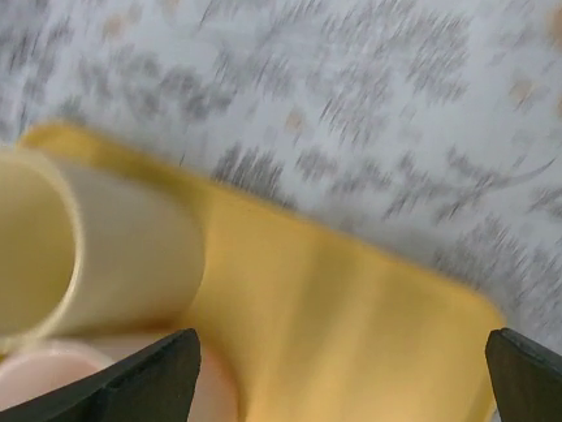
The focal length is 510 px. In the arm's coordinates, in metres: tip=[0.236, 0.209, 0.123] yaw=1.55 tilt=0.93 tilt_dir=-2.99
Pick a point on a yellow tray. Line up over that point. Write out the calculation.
Yellow tray: at (354, 345)
Spot straight below the gripper: (396, 322)
Error right in the image ~ -0.022 m
Error up in the image ~ -0.011 m
Image right, in the arm's axes = (cos(yaw), sin(yaw)) = (cos(1.55), sin(1.55)) = (0.021, 1.000)
Image up, in the arm's axes = (-sin(yaw), cos(yaw)) = (-1.000, 0.021)
Move = error right * image right + error up * image up = -0.022 * (0.021, 1.000) + (-0.011) * (-1.000, 0.021) = (0.011, -0.022) m
Target = tip + move = (0.236, 0.209) + (0.011, -0.022) = (0.247, 0.187) m
Length of the move = sqrt(0.011**2 + (-0.022)**2) = 0.025 m
Lined up before moving (within 0.02 m)? 0.025 >= 0.02, so no
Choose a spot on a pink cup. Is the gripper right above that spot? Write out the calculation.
Pink cup: at (50, 365)
Spot straight below the gripper: (396, 322)
Error right in the image ~ -0.130 m
Error up in the image ~ -0.015 m
Image right, in the arm's axes = (cos(yaw), sin(yaw)) = (cos(1.55), sin(1.55)) = (0.021, 1.000)
Image up, in the arm's axes = (-sin(yaw), cos(yaw)) = (-1.000, 0.021)
Move = error right * image right + error up * image up = -0.130 * (0.021, 1.000) + (-0.015) * (-1.000, 0.021) = (0.012, -0.130) m
Target = tip + move = (0.236, 0.209) + (0.012, -0.130) = (0.248, 0.079) m
Length of the move = sqrt(0.012**2 + (-0.130)**2) = 0.131 m
Lined up (within 0.02 m)? 0.131 >= 0.02, so no
